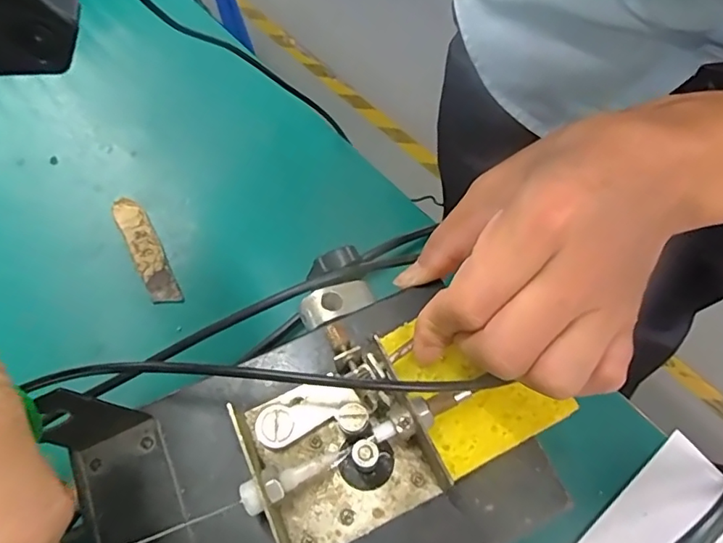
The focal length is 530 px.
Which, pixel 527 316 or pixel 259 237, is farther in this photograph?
pixel 259 237

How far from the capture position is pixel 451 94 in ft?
1.968

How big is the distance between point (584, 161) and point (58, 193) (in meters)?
0.338

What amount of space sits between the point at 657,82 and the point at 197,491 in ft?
1.416

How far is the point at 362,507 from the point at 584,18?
41.4 centimetres

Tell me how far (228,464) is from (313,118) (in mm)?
255

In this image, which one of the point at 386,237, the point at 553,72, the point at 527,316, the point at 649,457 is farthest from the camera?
the point at 553,72

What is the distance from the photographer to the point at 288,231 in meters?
0.376

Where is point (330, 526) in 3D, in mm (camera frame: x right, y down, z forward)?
(-12, 97, 201)

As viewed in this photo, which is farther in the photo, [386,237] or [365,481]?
[386,237]

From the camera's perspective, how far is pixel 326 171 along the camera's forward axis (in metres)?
0.379

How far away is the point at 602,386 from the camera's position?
0.185m

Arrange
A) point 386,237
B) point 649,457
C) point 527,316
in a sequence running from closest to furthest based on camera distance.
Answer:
point 527,316, point 649,457, point 386,237

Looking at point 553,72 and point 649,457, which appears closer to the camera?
point 649,457

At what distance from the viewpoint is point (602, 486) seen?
276mm

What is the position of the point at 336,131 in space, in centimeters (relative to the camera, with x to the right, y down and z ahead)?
(-1.8, -10.0, 38.2)

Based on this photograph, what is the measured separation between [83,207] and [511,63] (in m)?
0.374

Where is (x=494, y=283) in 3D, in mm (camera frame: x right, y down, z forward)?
(46, 4, 183)

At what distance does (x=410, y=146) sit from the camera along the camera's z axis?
4.630 ft

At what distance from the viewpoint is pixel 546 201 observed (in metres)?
0.178

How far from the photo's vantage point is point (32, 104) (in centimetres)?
37.7

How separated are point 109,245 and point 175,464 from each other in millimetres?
182

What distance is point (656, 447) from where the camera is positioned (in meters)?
0.282
